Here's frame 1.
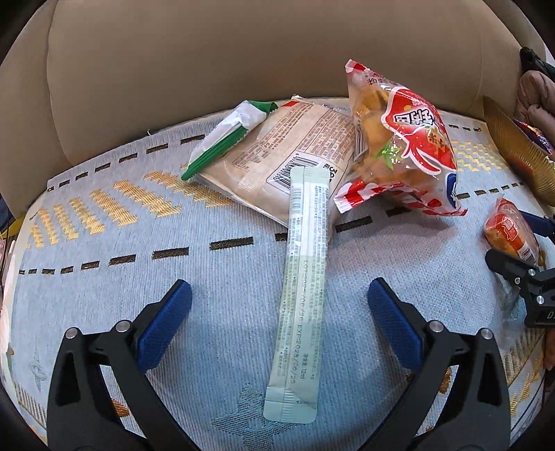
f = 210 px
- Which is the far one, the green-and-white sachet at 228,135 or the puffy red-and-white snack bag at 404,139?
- the green-and-white sachet
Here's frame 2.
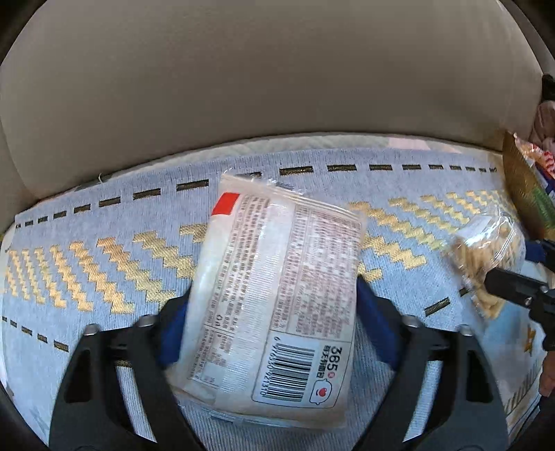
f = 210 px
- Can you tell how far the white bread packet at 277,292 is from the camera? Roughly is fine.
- ~4in
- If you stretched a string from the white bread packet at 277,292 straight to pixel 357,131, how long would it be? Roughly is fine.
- ~7in
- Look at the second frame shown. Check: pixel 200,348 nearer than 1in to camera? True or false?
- false
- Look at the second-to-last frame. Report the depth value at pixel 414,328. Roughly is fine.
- ~2in
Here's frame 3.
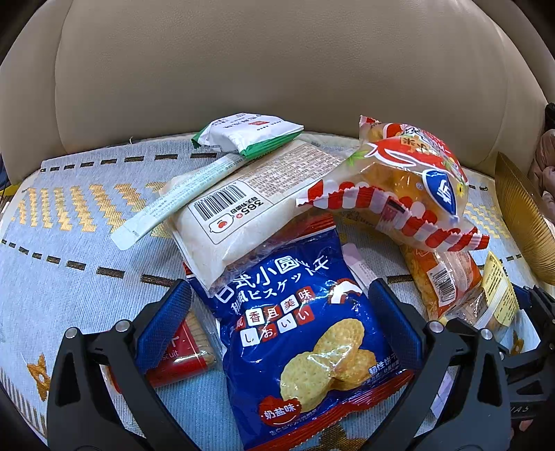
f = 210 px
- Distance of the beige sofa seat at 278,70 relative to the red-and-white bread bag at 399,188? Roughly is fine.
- ~6in
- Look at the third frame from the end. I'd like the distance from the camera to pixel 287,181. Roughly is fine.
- ~5in
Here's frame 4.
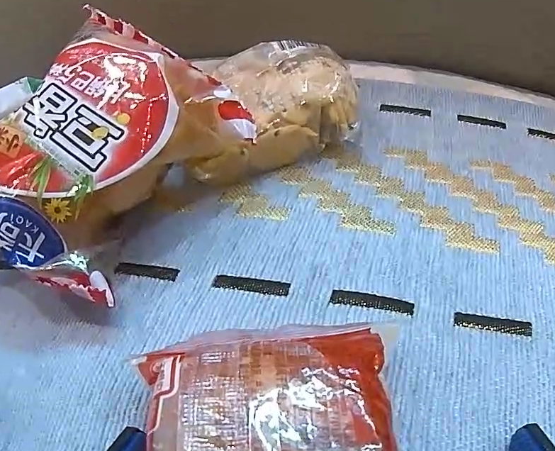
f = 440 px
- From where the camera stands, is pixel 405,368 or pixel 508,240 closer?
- pixel 405,368
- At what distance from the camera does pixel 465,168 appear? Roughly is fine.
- ~7in
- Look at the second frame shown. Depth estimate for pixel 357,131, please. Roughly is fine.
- ~8in
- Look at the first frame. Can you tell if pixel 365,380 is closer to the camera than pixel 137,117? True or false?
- true
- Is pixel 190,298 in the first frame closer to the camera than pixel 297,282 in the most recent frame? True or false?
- true
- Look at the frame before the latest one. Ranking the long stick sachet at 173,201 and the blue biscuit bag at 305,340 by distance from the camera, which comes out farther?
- the long stick sachet
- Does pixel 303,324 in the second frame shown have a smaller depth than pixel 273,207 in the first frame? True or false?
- true
